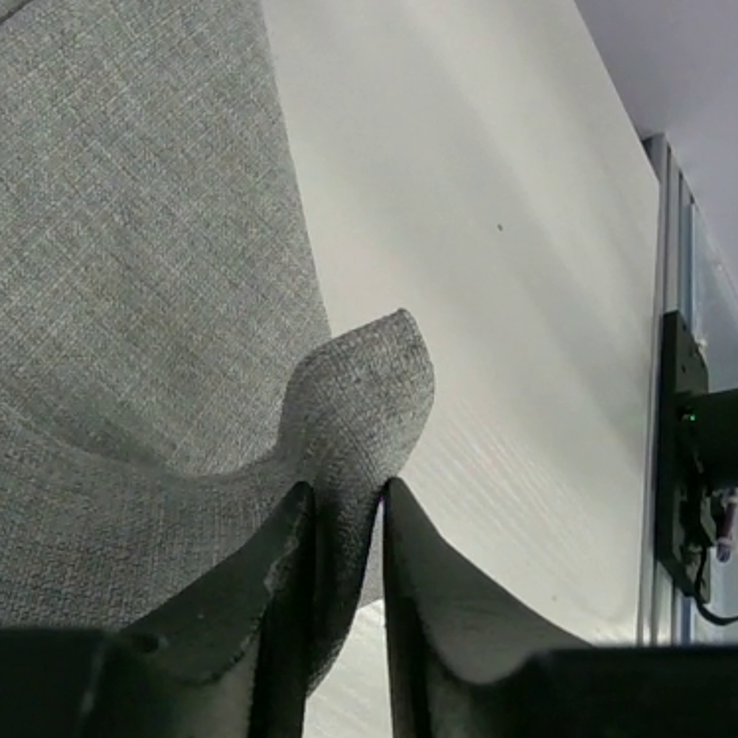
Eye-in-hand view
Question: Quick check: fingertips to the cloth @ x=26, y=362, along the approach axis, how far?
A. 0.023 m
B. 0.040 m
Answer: A

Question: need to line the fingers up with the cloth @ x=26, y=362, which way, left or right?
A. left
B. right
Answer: A

